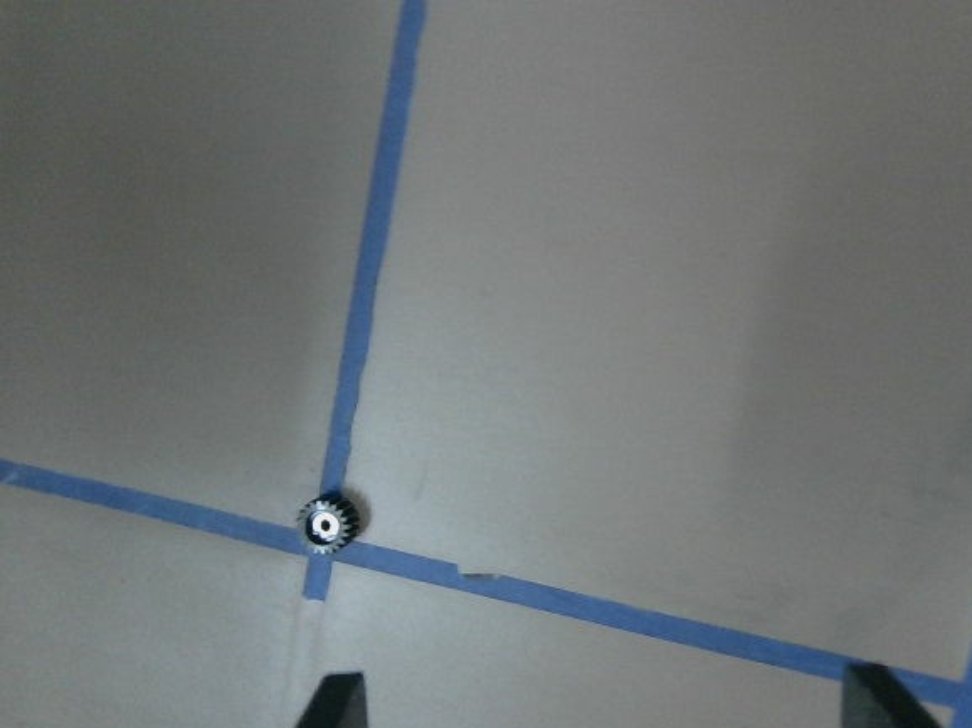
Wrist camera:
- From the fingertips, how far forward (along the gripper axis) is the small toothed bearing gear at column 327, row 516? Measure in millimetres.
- 141 millimetres
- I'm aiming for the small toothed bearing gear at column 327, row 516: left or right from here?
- left
